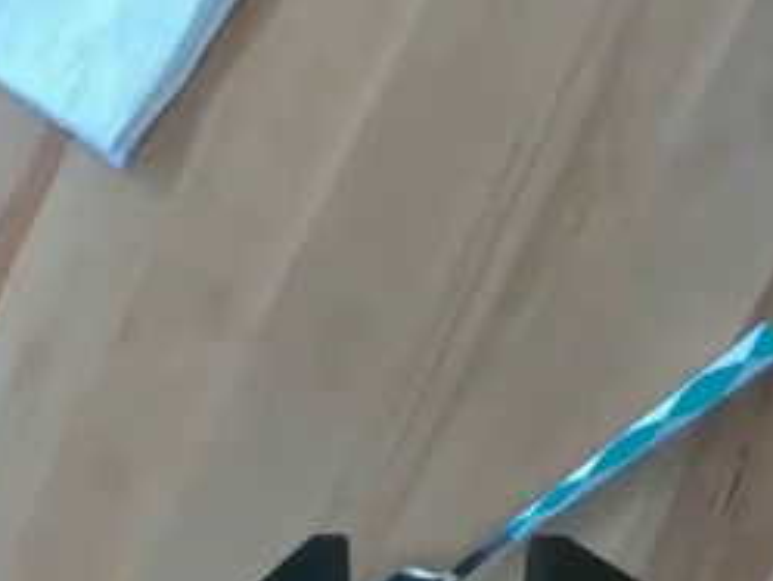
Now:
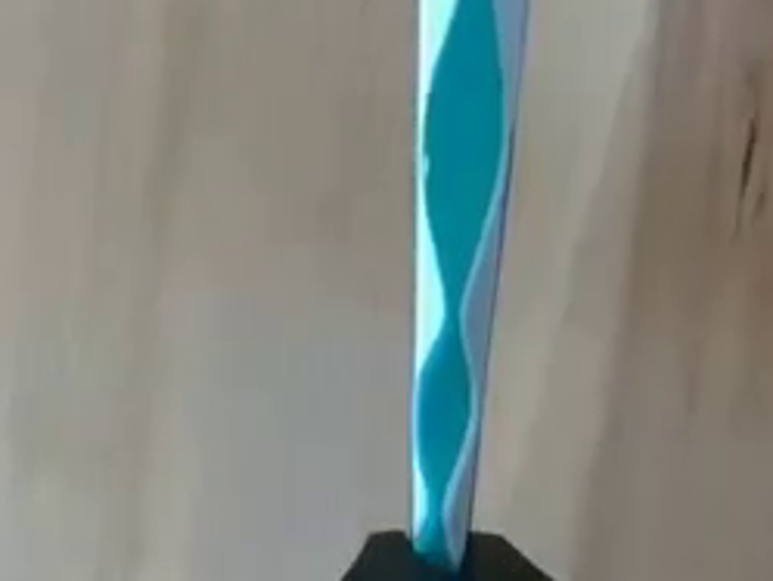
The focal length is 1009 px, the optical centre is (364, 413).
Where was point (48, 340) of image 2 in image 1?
[362, 474]
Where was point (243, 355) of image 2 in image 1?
[458, 512]
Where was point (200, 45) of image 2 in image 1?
[489, 360]
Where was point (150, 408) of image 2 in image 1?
[400, 525]
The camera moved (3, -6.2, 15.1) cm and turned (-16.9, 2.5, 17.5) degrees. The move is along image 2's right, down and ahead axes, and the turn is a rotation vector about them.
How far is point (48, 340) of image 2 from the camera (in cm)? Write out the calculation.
Match in image 1: (362, 474)
Lens distortion: small
With the camera's turn undone = (362, 474) rotated by (16.9, -2.5, -17.5) degrees = (290, 181)
Disparity in x = 290 − 48 = 242 px
Pixels from centre = 290 − 364 = -74 px
Depth = (focal length × move right − pixels from centre × move ahead) / disparity = (1009 × 3 − (-74) × 15.1) / 242 = (3027 − (-1117.4)) / 242 = 4144.4 / 242 = 17.1 cm
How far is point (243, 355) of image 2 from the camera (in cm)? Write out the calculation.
Match in image 1: (458, 512)
Lens distortion: small
With the camera's turn undone = (458, 512) rotated by (16.9, -2.5, -17.5) degrees = (395, 189)
Disparity in y = 189 − 355 = -166 px
Pixels from centre = 189 − 413 = -224 px
Depth = (focal length × move down − pixels from centre × move ahead) / disparity = (1009 × (-6.2) − (-224) × 15.1) / (-166) = (-6255.8 − (-3382.4)) / (-166) = -2873.4 / (-166) = 17.3 cm
